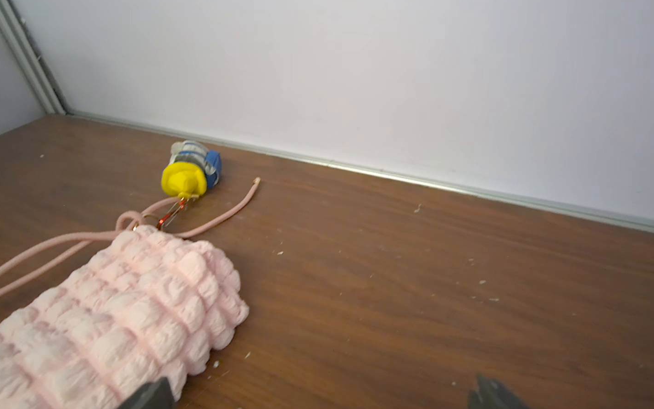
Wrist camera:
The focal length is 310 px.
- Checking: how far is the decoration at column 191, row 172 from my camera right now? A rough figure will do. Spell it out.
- Forty-four centimetres
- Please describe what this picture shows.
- A pale pink, puffy pouch with a cord and a small yellow, blue and white charm lies on a brown wood-grain surface in front of a plain white panel.
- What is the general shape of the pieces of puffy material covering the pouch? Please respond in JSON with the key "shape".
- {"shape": "rounded bumps"}
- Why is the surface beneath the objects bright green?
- It is brown, not green.
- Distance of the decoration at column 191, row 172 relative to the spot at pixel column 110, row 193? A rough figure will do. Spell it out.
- Fifteen centimetres
